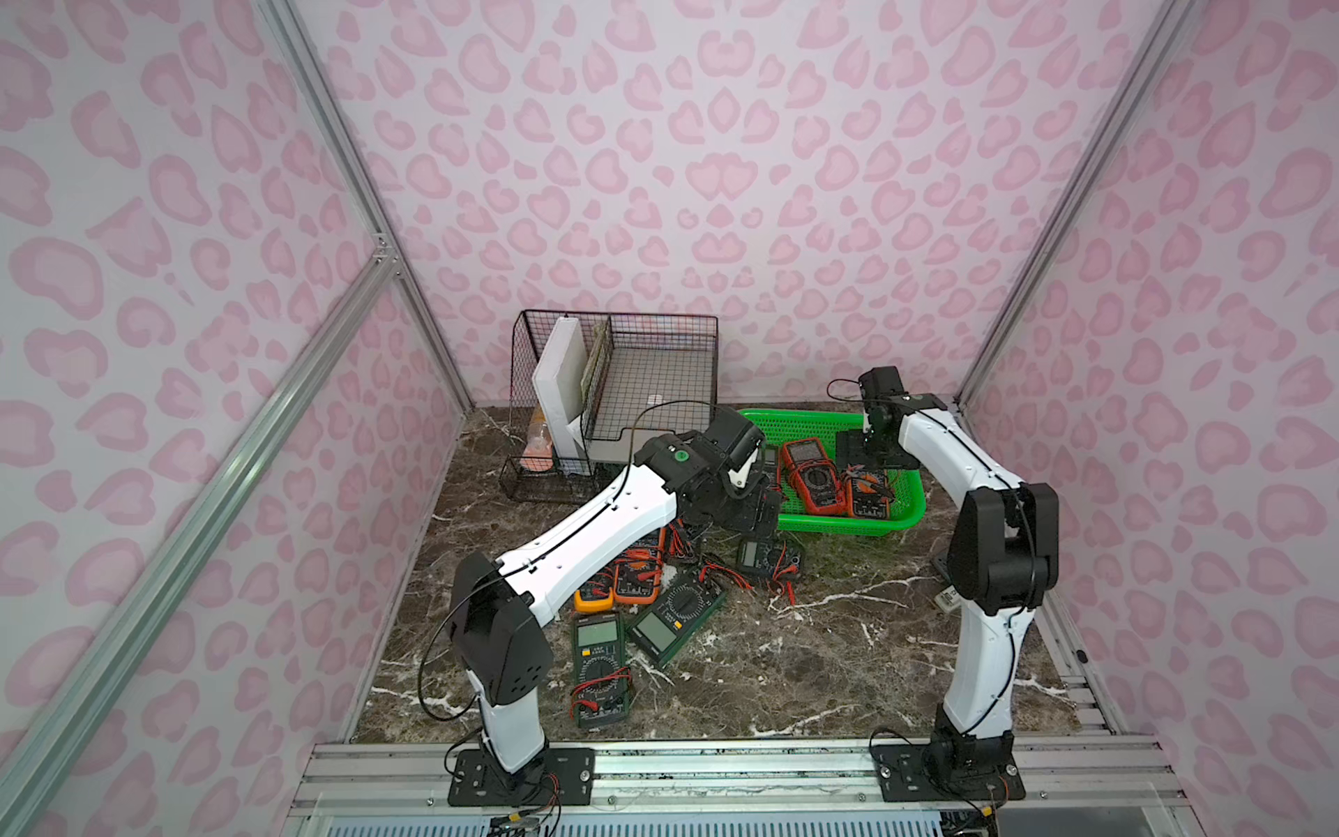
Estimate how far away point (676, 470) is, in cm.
55.0
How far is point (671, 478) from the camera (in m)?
0.546
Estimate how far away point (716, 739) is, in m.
0.788
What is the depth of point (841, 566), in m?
0.963
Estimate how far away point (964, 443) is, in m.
0.645
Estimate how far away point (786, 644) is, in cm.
87.5
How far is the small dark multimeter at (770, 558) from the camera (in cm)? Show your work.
Edges: (736, 552), (805, 563)
Actual size ≈ 12.3 cm
Size in pixels = √((805 - 736)² + (563 - 552)²) = 70 px
Focal length ≈ 520 px
Depth = focal length · actual size / size in pixels = 520 · 12.3 / 70 = 91.4 cm
